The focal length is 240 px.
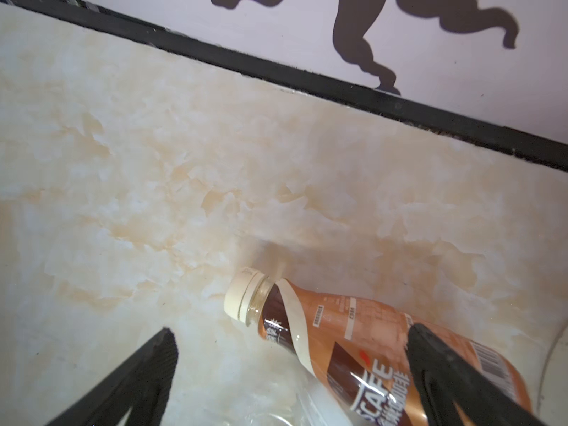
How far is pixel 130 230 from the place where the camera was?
0.200 m

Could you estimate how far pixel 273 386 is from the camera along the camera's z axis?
17.1cm

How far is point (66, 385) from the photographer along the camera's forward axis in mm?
178

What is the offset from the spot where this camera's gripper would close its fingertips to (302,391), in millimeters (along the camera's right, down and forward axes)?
(12, 68, 73)

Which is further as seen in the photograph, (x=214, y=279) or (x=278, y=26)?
(x=278, y=26)

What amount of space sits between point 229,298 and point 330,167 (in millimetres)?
125

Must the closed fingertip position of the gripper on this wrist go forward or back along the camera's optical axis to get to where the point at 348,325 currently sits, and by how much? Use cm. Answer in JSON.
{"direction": "forward", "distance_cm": 4.0}

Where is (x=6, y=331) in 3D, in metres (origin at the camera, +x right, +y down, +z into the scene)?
(-0.206, 0.083, 0.188)

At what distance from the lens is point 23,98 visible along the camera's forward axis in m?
0.231

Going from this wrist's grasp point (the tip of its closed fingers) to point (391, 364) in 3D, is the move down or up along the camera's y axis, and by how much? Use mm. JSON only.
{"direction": "down", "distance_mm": 24}

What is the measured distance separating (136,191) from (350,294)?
0.192 m

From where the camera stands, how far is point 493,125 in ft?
0.737

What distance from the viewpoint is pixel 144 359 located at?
80 millimetres

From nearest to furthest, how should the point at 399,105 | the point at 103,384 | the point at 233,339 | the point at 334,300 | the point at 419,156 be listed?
the point at 103,384, the point at 334,300, the point at 233,339, the point at 419,156, the point at 399,105

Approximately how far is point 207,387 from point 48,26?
0.362 m

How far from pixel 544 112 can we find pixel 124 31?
0.417 meters

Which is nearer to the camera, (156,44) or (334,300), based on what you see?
(334,300)

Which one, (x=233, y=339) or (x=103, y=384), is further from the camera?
(x=233, y=339)

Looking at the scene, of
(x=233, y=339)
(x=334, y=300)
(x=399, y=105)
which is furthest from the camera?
(x=399, y=105)

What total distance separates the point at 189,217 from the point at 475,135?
0.888 ft

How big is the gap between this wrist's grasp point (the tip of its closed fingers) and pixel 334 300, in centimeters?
6.1

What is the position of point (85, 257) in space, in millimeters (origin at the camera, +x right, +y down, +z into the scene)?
(-158, 33, 197)

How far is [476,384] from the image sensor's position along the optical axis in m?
0.064

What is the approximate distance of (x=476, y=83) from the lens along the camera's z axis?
20.2cm

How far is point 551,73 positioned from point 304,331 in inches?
10.35

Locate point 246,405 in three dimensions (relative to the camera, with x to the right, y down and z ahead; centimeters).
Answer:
(-2.5, 12.2, 16.9)

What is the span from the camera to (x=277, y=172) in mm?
204
